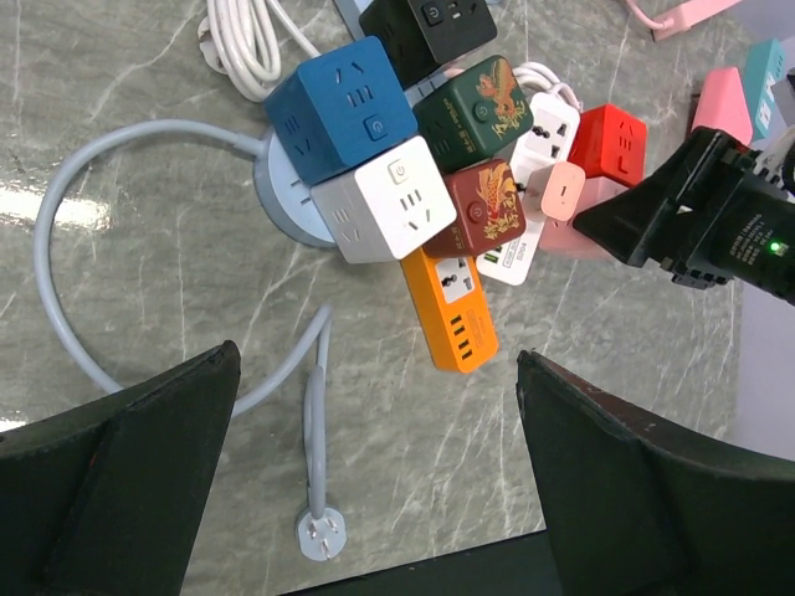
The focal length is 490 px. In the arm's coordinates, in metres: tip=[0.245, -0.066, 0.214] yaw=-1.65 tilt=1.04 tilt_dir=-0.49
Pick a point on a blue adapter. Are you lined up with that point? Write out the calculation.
Blue adapter: pixel (340, 111)
Where the gripper would land if lowered vertically: (213, 333)
Gap right in the image ~ 0.041 m
Gap up in the image ~ 0.125 m
Image right, in the arm's axes = (cos(yaw), sin(yaw)) = (cos(-1.65), sin(-1.65)) = (-0.079, -0.997)
Image up, in the arm's axes = (-sin(yaw), cos(yaw)) = (0.997, -0.079)
Move = gap right * image right + gap up * image up = 0.041 * (-0.079, -0.997) + 0.125 * (0.997, -0.079) = (0.121, -0.051) m
New position = tip + move = (0.245, -0.066) + (0.121, -0.051) = (0.366, -0.117) m
Length of the move = sqrt(0.121**2 + (-0.051)**2) = 0.131 m
Lined up (within 0.02 m)? 0.131 >= 0.02, so no
